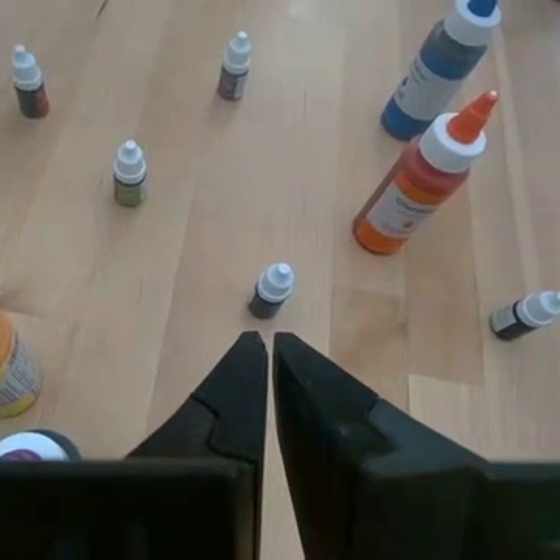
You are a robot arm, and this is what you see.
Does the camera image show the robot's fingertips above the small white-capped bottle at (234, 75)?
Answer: No.
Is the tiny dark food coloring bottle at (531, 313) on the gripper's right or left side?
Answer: Right.
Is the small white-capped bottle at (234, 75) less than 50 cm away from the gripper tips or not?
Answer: Yes.
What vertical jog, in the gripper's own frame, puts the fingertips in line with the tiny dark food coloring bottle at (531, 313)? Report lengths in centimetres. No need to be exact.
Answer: Down 6 cm.
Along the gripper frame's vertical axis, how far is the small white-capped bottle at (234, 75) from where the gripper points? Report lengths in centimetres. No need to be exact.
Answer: Up 6 cm.
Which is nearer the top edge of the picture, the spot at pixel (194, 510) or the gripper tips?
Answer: The gripper tips.
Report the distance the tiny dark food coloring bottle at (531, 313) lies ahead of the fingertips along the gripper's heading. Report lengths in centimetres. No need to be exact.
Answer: Approx. 16 cm.
